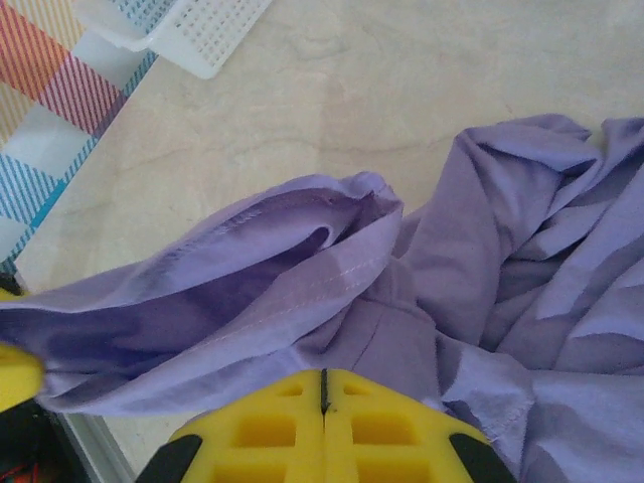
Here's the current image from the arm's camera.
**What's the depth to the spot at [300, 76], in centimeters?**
43.9 cm

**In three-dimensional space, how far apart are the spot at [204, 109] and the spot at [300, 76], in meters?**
0.137 m

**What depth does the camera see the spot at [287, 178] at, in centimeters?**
39.8 cm

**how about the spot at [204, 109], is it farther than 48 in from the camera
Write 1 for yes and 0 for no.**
0

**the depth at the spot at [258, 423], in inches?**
2.8 in

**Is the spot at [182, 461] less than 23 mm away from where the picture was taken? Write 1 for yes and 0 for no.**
0

